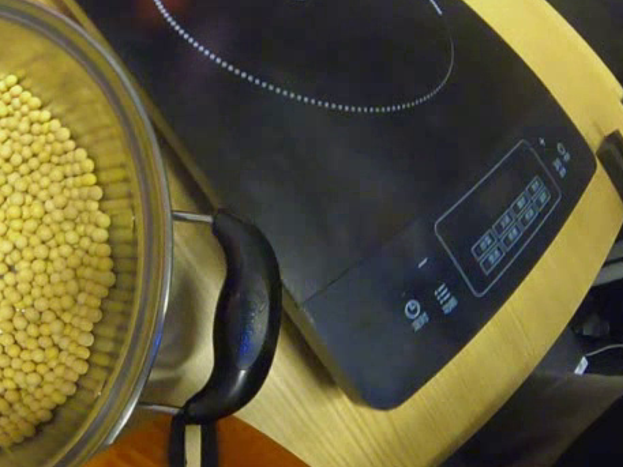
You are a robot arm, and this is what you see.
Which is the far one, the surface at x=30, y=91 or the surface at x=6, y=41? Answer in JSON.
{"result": "surface at x=30, y=91"}
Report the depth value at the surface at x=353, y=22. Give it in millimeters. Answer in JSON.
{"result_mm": 238}
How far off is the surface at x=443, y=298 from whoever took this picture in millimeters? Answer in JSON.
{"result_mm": 203}
